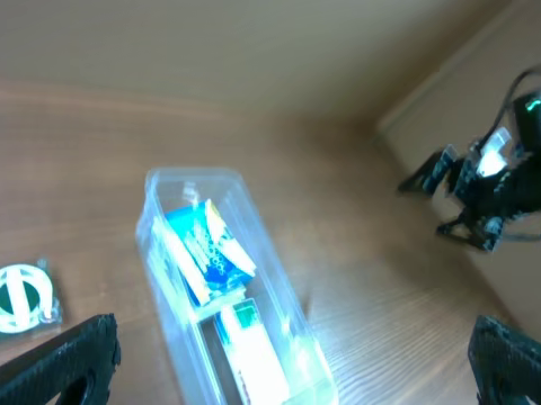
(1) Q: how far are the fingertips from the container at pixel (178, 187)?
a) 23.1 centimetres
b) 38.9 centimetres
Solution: b
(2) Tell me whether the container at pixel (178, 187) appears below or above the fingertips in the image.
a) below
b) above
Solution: b
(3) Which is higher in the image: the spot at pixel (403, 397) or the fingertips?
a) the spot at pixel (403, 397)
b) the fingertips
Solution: b
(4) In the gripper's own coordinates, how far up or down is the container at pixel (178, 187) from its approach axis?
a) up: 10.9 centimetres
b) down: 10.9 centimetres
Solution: b
